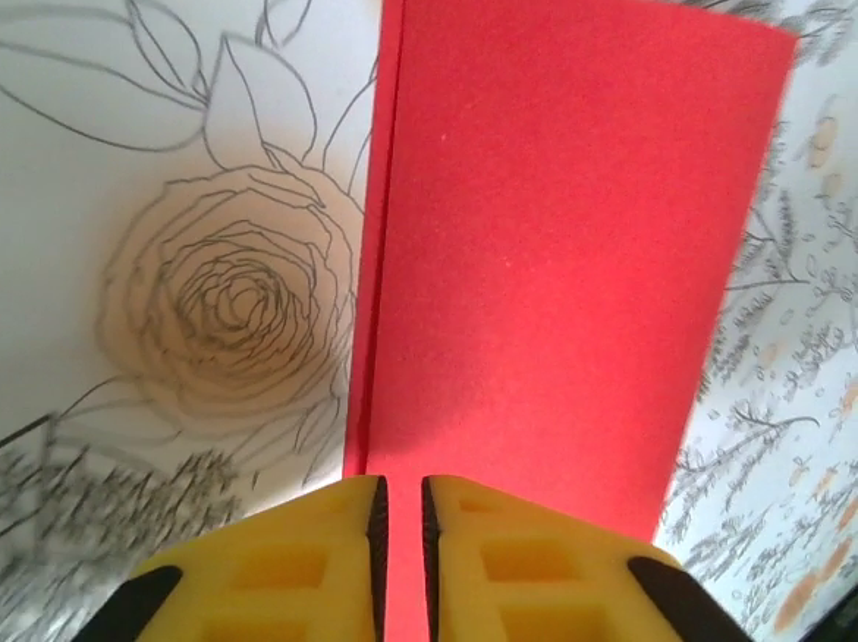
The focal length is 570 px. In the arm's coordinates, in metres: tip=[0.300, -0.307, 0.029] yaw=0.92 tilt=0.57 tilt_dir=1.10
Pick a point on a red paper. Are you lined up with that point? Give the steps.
Red paper: pixel (569, 144)
Where the gripper would land: (369, 462)
Error right in the picture: about 0.040 m
Error up in the picture: about 0.053 m
Picture right, in the arm's axes = (cos(yaw), sin(yaw)) = (cos(0.92), sin(0.92)) = (0.606, 0.796)
Picture up, in the arm's axes = (-sin(yaw), cos(yaw)) = (-0.796, 0.606)
Move = error right * picture right + error up * picture up = 0.040 * (0.606, 0.796) + 0.053 * (-0.796, 0.606) = (-0.018, 0.064) m
Target = tip + move = (0.300, -0.307) + (-0.018, 0.064) = (0.282, -0.243) m
Distance to move = sqrt((-0.018)^2 + 0.064^2) = 0.066 m
Lined up (within 0.02 m)? 0.066 >= 0.02, so no
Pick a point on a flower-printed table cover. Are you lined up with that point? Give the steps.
Flower-printed table cover: pixel (145, 113)
Where the gripper would land: (369, 462)
Error right in the picture: about -0.028 m
Error up in the picture: about 0.062 m
Picture right, in the arm's axes = (cos(yaw), sin(yaw)) = (cos(0.92), sin(0.92)) = (0.606, 0.796)
Picture up, in the arm's axes = (-sin(yaw), cos(yaw)) = (-0.796, 0.606)
Move = error right * picture right + error up * picture up = -0.028 * (0.606, 0.796) + 0.062 * (-0.796, 0.606) = (-0.066, 0.015) m
Target = tip + move = (0.300, -0.307) + (-0.066, 0.015) = (0.234, -0.292) m
Distance to move = sqrt((-0.066)^2 + 0.015^2) = 0.068 m
Lined up (within 0.02 m)? 0.068 >= 0.02, so no
